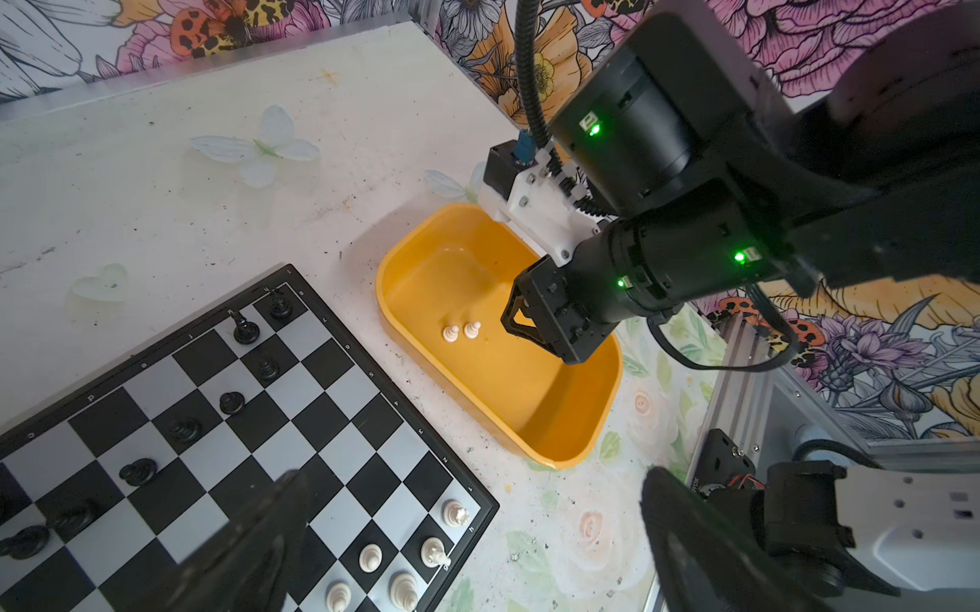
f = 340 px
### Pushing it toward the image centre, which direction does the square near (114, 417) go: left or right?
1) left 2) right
2) right

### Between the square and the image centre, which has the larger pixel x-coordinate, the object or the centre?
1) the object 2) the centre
2) the centre

